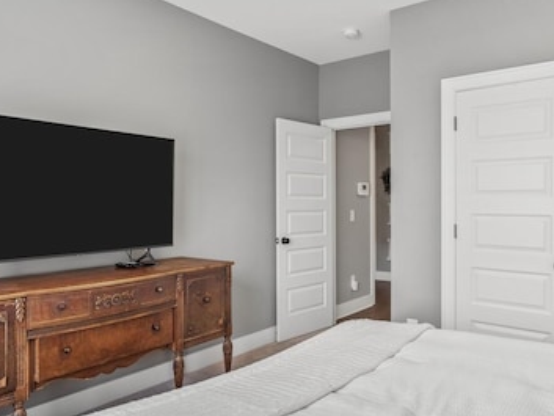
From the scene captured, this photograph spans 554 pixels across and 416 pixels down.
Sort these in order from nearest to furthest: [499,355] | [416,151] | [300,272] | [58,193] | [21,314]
[499,355] → [21,314] → [58,193] → [416,151] → [300,272]

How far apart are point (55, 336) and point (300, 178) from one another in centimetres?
262

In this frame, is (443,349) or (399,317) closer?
(443,349)

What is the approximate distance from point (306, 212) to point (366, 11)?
1882 mm

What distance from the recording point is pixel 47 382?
2474mm

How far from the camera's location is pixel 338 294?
17.4 ft

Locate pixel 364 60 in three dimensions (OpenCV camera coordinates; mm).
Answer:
(851, -1412, 4569)

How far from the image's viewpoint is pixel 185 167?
3735 mm

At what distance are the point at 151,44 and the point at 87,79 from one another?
574mm

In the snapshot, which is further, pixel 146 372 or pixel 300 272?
pixel 300 272

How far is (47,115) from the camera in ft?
9.70

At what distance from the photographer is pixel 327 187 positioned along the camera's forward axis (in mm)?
4827

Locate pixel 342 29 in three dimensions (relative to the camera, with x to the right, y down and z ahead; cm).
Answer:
(55, -146, 391)

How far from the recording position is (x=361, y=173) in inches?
227

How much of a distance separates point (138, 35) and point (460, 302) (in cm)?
285

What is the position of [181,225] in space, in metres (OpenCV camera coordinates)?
(-0.70, 0.13, 3.69)

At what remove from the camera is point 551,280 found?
285cm

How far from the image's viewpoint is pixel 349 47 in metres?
4.38

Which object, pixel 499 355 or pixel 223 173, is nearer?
pixel 499 355

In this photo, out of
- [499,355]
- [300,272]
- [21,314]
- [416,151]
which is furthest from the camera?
[300,272]

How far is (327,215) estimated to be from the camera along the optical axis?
190 inches

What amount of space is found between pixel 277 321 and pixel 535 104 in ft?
9.11

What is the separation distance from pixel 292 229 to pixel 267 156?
72 cm
